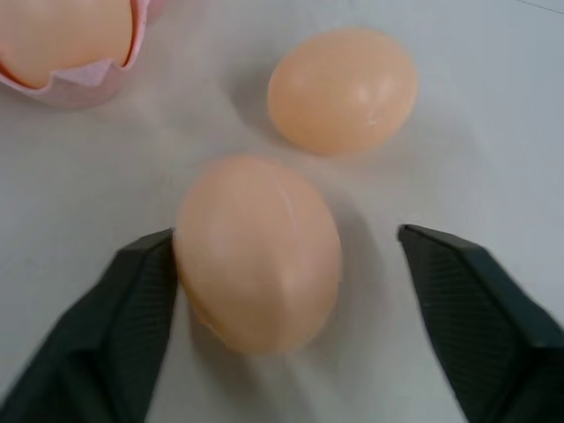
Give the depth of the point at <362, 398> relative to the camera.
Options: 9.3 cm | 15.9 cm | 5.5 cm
9.3 cm
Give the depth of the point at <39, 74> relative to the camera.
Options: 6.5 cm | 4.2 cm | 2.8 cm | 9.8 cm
9.8 cm
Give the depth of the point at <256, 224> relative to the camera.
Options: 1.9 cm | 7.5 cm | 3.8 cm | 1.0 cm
7.5 cm
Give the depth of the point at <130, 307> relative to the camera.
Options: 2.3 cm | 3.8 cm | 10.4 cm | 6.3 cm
6.3 cm
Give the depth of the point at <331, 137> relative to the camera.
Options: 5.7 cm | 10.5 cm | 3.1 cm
10.5 cm
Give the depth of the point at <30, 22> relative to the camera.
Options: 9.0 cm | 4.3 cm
9.0 cm
